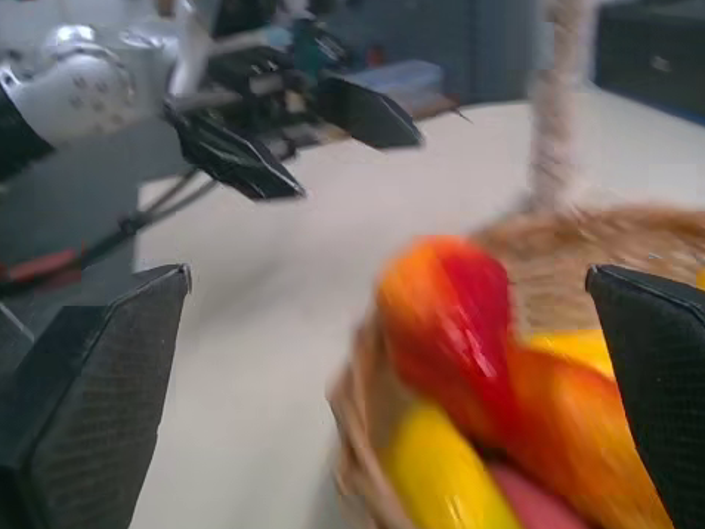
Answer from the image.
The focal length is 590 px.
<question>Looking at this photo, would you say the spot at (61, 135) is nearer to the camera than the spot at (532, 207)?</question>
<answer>No.</answer>
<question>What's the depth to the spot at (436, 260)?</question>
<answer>Roughly 201 millimeters.</answer>
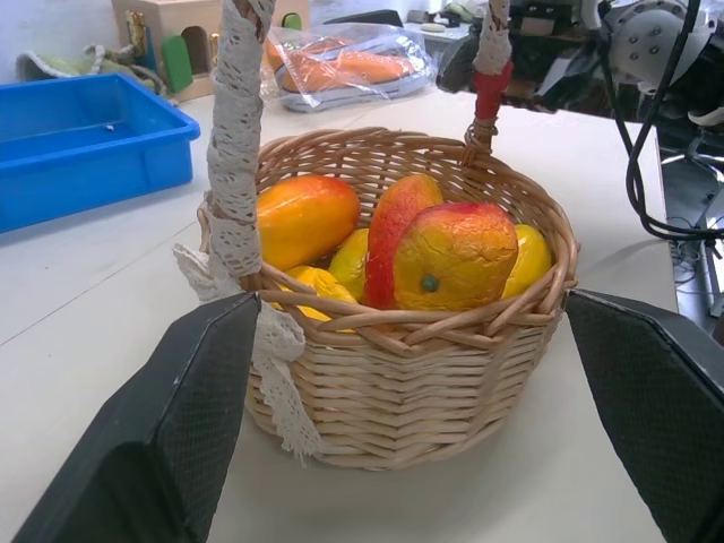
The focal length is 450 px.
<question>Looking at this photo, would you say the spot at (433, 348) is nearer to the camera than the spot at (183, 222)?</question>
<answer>Yes.</answer>
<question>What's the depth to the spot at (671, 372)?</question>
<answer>Roughly 66 millimeters.</answer>
